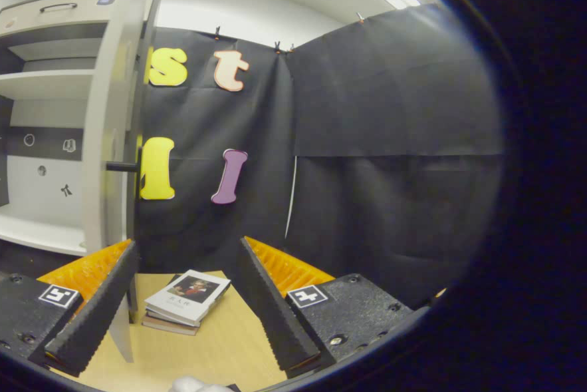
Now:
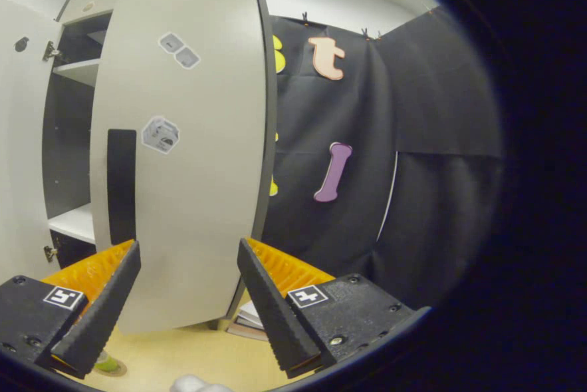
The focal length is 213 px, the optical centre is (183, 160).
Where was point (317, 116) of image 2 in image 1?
[212, 124]
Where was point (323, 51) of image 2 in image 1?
[227, 64]
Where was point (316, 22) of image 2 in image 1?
[227, 36]
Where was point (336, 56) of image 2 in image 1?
[238, 69]
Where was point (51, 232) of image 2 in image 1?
out of view
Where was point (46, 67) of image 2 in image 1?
out of view
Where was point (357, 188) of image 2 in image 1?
[256, 190]
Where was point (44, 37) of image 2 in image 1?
out of view
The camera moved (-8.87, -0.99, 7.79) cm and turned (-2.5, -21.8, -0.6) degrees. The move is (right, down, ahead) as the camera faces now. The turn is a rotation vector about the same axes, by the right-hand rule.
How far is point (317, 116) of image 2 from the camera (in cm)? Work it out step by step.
In image 1: (212, 124)
Lens distortion: too large to triangulate
Depth ≈ 76.3 cm
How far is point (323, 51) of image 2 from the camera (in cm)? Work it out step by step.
In image 1: (227, 64)
Lens distortion: too large to triangulate
Depth ≈ 71.7 cm
